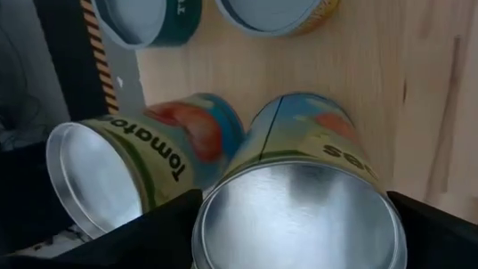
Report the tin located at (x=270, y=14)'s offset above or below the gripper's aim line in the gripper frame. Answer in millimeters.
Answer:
73 up
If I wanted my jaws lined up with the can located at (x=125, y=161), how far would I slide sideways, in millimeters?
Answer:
74 to the left
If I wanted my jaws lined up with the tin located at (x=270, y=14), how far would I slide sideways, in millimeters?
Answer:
12 to the left
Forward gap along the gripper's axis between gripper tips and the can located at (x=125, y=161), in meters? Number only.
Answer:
0.019
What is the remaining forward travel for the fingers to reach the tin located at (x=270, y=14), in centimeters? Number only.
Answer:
6.4
